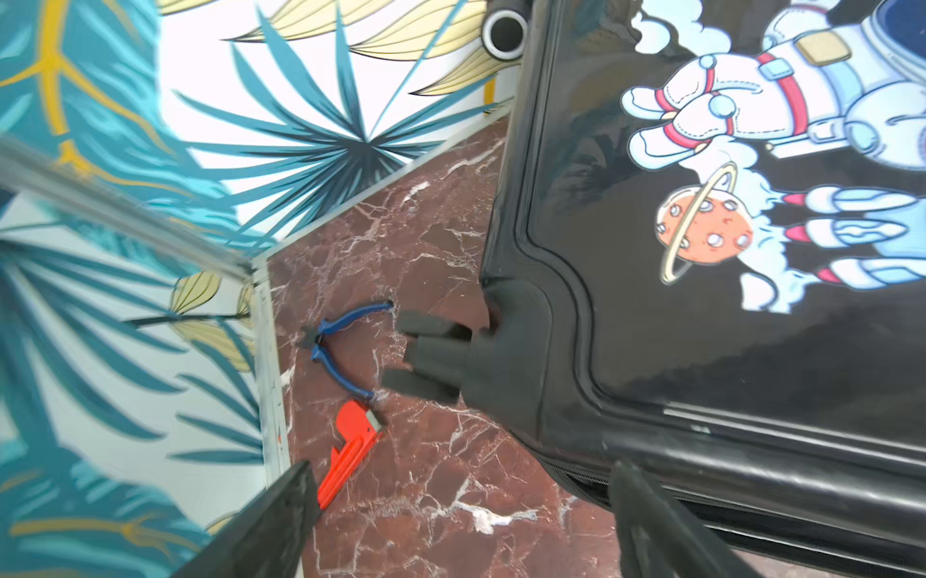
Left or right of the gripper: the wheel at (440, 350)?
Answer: Looks like left.
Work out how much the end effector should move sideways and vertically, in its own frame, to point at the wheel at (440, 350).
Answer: Shift 1.2 cm left and 2.8 cm down.
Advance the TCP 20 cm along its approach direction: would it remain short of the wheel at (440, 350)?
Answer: nope
